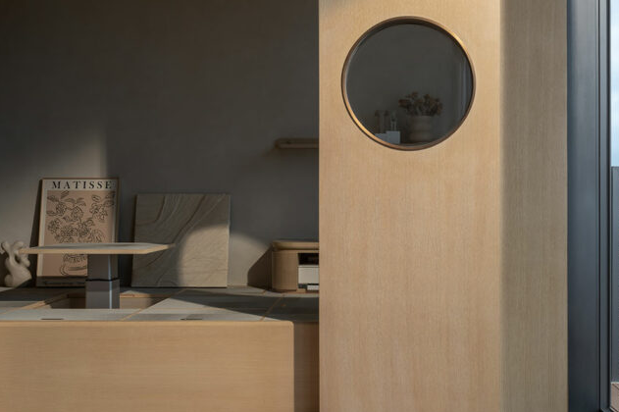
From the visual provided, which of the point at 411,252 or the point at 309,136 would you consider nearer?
the point at 411,252

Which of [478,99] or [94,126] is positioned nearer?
[478,99]

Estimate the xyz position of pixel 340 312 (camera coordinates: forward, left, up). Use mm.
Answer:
(2783, -126, -430)

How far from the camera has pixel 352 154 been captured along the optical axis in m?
2.78

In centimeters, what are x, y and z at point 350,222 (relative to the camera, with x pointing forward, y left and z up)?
(278, -17, -7)

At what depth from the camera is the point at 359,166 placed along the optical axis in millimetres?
2782

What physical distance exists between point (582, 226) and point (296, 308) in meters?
1.40

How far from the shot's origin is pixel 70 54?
487cm

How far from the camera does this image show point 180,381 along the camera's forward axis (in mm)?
2902

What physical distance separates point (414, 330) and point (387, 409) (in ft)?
1.12

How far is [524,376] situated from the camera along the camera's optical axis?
2848 mm

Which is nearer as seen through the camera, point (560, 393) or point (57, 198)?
point (560, 393)

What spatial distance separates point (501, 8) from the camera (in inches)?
112

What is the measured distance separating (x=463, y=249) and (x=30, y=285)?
332cm

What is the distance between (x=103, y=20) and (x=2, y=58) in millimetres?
789

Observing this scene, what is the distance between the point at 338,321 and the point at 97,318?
3.68ft

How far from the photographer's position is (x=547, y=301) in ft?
9.30

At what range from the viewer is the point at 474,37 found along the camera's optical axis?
9.06 feet

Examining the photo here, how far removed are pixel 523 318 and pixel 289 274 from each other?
1882 mm

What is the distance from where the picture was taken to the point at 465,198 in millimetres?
2762

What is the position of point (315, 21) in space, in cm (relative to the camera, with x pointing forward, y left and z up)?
(481, -4, 129)
